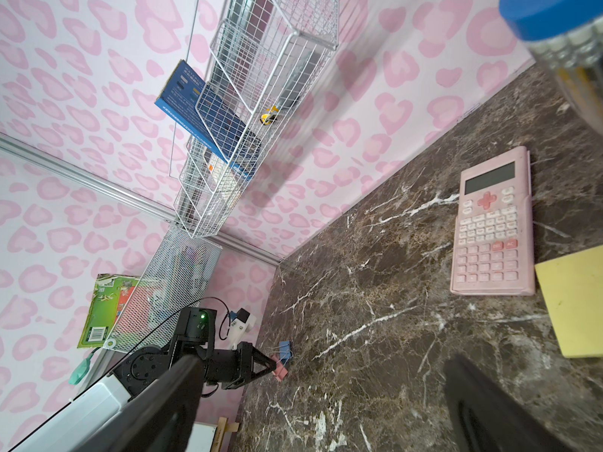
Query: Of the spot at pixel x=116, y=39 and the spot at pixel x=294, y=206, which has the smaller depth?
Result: The spot at pixel x=116, y=39, it seems.
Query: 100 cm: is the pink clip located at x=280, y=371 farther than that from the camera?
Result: No
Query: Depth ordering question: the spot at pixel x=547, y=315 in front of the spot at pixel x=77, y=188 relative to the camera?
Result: Yes
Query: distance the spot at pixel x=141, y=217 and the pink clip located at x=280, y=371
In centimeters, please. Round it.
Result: Looks like 67 cm.
